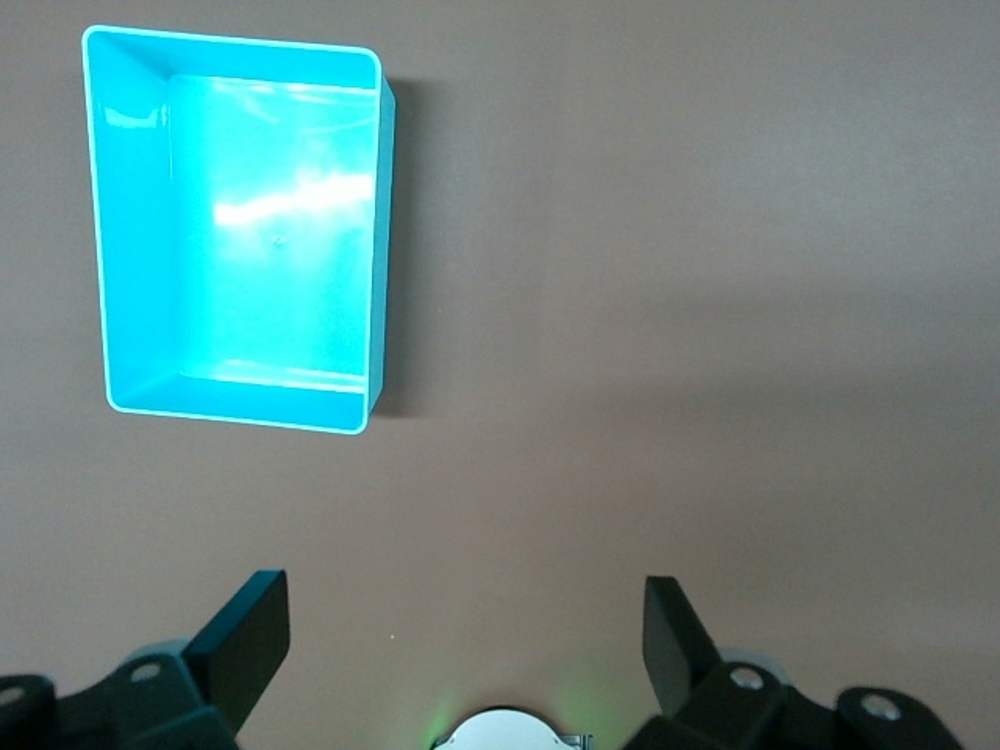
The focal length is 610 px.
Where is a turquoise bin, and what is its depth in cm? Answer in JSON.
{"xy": [241, 152], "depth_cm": 58.8}
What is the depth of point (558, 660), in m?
0.715
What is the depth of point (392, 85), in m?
0.568
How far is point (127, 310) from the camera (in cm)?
55.4
